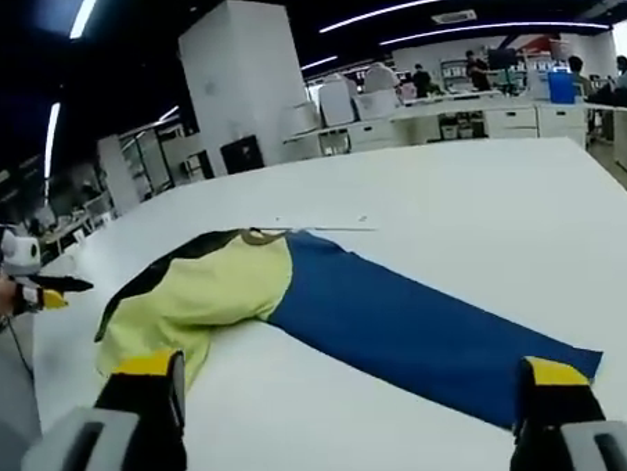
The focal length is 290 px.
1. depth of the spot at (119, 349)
291 millimetres
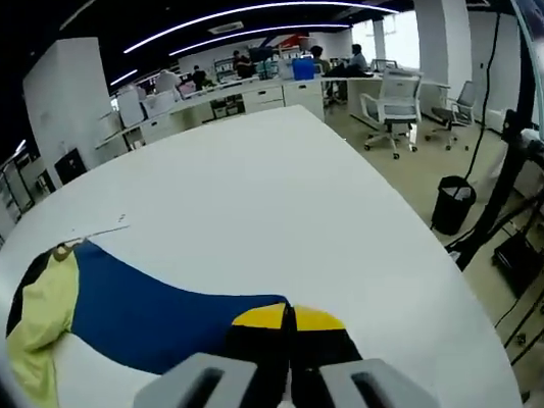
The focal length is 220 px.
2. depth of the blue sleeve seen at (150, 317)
179 millimetres
